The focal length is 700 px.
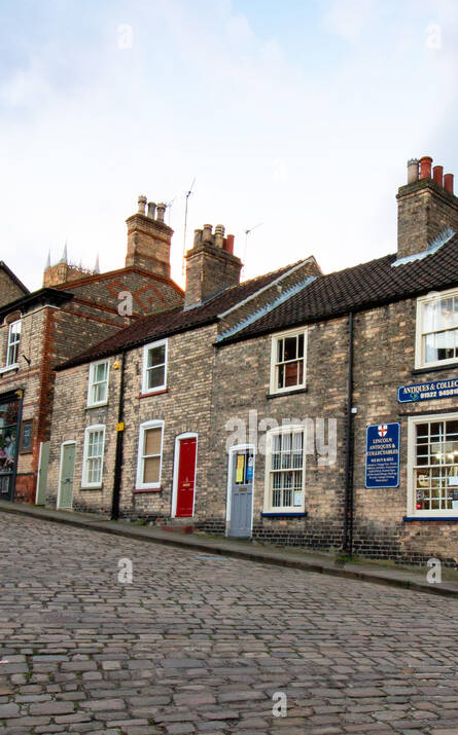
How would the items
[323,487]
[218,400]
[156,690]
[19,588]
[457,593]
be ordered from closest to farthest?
[156,690]
[19,588]
[457,593]
[323,487]
[218,400]

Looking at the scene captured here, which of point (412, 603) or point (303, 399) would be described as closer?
point (412, 603)

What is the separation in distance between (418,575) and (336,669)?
8008 mm

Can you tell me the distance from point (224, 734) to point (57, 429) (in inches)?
913

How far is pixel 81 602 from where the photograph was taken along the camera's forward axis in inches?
285

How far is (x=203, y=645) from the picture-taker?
564 centimetres

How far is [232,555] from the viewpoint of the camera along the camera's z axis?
1450 centimetres

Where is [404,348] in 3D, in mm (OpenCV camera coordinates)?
(3843, -383, 15309)

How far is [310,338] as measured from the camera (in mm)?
17547

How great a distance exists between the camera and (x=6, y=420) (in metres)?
28.2

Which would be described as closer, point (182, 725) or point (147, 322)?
point (182, 725)

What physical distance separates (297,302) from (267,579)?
33.8 feet

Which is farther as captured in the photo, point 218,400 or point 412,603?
point 218,400

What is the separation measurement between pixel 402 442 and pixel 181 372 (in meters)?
8.61

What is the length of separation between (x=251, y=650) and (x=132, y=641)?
39.3 inches

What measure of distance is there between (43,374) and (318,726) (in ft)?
78.1

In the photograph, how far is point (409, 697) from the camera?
436cm

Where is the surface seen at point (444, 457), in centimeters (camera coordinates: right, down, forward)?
(438, 183, 1389)

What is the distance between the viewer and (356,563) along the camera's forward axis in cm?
1401

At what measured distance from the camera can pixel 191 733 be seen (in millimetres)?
3546

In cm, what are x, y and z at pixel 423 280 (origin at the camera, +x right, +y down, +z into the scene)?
(424, -186, 1548)

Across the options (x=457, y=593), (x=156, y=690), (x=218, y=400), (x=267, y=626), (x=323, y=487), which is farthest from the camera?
(x=218, y=400)

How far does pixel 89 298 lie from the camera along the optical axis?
89.4ft
